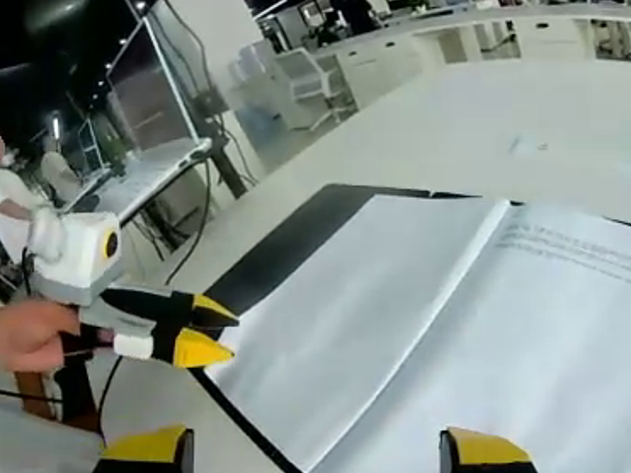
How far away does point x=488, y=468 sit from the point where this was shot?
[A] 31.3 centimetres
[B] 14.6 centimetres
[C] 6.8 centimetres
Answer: C
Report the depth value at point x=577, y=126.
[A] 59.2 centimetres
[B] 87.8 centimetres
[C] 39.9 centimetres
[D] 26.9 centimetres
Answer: C
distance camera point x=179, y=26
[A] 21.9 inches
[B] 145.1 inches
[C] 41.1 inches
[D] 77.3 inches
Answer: B
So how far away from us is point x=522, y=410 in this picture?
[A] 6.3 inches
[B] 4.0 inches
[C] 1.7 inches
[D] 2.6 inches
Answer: A
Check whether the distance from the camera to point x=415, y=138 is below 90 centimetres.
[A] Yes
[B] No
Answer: A
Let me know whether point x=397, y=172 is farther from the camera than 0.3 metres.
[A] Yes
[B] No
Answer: A
